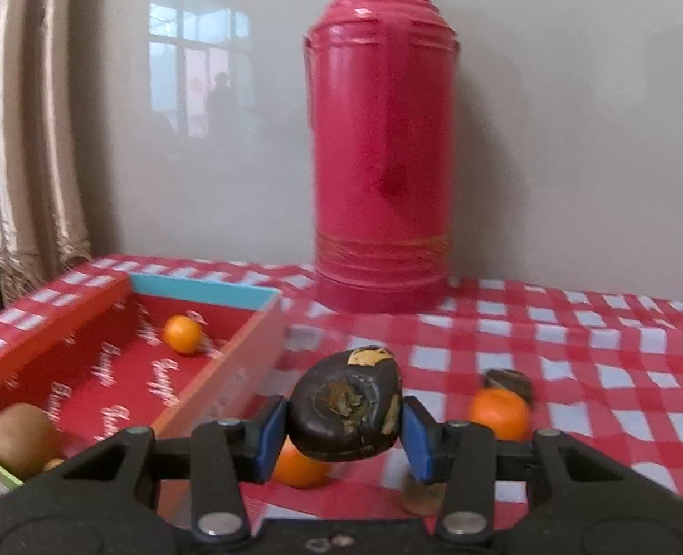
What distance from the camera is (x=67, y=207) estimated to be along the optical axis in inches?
23.23

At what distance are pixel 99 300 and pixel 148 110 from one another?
383mm

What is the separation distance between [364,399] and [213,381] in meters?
0.131

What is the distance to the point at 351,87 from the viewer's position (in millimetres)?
339

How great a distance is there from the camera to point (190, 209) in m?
0.608

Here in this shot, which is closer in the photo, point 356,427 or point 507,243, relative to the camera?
point 356,427

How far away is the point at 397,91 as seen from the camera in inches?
11.79

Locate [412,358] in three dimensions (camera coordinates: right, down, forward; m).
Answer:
(0.060, 0.067, 0.341)

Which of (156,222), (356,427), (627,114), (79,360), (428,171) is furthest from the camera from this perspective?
(156,222)

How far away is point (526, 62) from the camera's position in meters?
0.417

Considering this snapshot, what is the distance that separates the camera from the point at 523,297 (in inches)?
17.38

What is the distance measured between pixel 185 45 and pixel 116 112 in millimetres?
174

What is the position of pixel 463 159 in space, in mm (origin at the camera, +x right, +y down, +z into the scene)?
(148, -146, 479)

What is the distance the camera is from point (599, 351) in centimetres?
32.9

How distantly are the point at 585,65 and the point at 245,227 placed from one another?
1.683ft

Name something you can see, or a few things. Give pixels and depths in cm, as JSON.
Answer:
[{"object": "dark brown wrinkled fruit", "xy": [347, 403], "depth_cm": 12.5}, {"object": "open box", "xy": [222, 375], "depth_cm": 23.8}, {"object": "tall pink thermos", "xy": [383, 152], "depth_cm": 32.6}, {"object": "brown kiwi", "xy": [21, 439], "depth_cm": 17.6}]

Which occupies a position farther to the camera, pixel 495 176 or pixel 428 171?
pixel 495 176

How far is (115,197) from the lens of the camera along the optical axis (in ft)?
2.104
